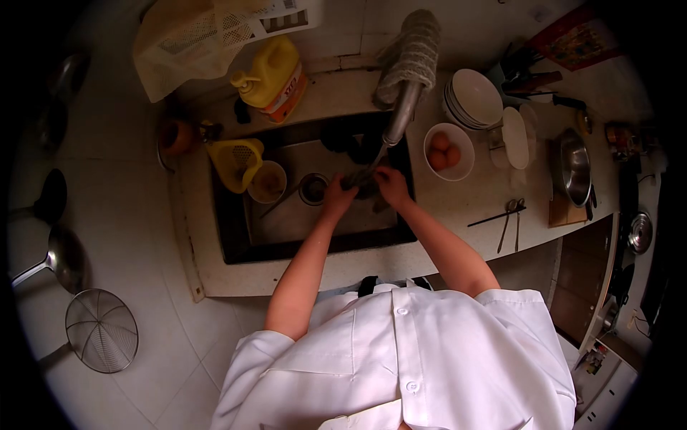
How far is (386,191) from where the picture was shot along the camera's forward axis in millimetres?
462

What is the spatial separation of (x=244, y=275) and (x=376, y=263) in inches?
14.37

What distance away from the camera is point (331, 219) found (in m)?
0.450

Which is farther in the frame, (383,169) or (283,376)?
(383,169)

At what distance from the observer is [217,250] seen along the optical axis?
56.0cm

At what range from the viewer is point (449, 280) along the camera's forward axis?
0.329 m

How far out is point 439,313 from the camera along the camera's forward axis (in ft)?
0.733

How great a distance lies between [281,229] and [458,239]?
59.9 cm

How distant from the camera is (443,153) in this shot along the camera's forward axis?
47.4 centimetres

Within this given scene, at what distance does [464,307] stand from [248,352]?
0.897 ft

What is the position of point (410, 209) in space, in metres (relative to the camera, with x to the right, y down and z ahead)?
(0.139, -0.025, 0.422)

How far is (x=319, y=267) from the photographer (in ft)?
1.331

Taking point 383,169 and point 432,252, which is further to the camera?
point 383,169

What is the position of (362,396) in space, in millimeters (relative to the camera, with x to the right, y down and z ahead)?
(20, 153, 149)

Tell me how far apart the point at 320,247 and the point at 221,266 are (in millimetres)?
356

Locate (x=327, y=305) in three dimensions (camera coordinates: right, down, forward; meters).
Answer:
(-0.025, 0.169, 0.425)

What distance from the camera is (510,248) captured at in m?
0.548

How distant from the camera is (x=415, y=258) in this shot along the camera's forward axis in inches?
21.82

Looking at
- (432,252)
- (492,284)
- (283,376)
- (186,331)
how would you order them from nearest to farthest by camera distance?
(283,376), (492,284), (432,252), (186,331)

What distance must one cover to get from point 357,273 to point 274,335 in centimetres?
32.8

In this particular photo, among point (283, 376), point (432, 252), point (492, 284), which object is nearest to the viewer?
point (283, 376)

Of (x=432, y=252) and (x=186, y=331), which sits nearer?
(x=432, y=252)

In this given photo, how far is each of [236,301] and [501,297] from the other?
94.9 cm
